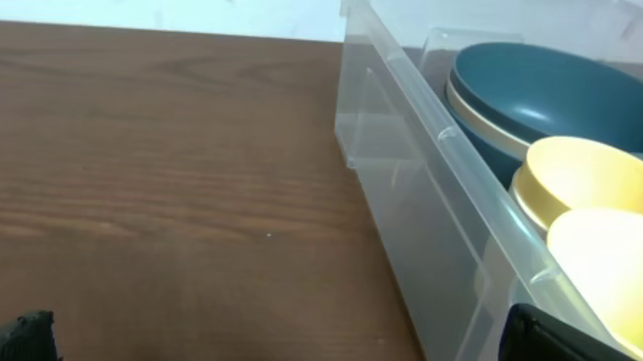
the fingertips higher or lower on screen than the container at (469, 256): lower
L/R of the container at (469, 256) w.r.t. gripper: right
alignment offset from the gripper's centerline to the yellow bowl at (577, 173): 0.162 m right, 0.038 m down
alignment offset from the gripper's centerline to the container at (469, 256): 0.090 m right, 0.055 m down
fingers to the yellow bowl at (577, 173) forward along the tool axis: 0.146 m
